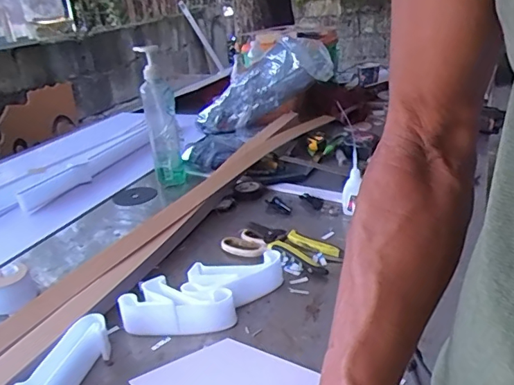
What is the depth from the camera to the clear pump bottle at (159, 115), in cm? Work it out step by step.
Opposite edges: (147, 45), (175, 186)
Real size across the view ≈ 29.3 cm
Size in the image = √((175 − 147)² + (186 − 45)²) = 144 px
Focal length ≈ 480 px
Distance from the camera = focal length × real size / size in the image = 480 × 29.3 / 144 = 97.7 cm
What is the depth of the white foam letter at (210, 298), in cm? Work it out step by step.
Opposite edges: (119, 311), (283, 281)
Real size across the view ≈ 21.0 cm
Size in the image = √((283 − 119)² + (311 − 281)²) = 167 px
Distance from the camera = focal length × real size / size in the image = 480 × 21.0 / 167 = 60.4 cm
